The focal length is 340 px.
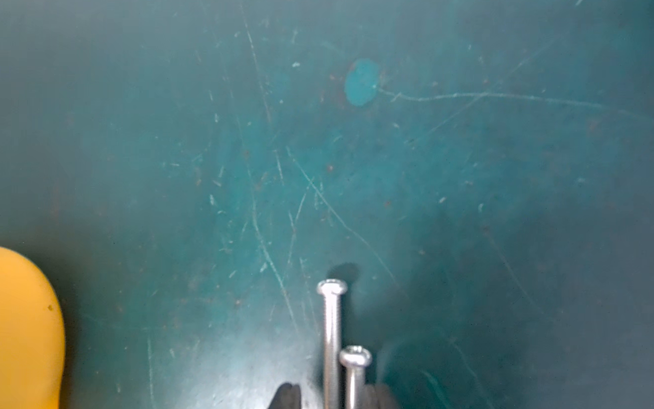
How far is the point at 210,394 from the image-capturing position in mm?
112

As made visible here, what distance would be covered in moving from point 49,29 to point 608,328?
0.25 meters

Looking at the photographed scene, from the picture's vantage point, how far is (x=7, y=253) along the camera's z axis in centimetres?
12.7

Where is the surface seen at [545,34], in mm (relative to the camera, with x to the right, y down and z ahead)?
(65, -47, 104)

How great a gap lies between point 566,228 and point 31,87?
227mm

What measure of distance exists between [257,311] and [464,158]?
8.1 cm

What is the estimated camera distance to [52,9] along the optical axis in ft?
0.54

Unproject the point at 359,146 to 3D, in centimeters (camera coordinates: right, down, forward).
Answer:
(1.1, -1.8, 11.3)

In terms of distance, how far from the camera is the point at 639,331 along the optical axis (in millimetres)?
87

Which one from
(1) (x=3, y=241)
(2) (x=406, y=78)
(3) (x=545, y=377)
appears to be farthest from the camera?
(1) (x=3, y=241)

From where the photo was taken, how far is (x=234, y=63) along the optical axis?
0.428 ft

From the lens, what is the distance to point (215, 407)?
0.11 meters

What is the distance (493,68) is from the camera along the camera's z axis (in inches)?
4.17

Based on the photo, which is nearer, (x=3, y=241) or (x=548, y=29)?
(x=548, y=29)

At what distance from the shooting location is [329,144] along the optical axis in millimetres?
115

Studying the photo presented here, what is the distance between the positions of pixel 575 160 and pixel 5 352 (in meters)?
0.18

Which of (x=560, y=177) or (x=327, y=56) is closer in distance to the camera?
(x=560, y=177)

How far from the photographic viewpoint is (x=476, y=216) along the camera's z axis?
0.10 meters

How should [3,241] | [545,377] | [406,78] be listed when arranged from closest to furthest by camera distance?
[545,377] → [406,78] → [3,241]

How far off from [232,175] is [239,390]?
7.0cm

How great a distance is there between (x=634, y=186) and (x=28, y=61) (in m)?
0.25

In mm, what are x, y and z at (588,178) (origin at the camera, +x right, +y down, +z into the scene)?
(72, -6, 95)

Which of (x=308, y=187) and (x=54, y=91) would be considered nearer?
(x=308, y=187)
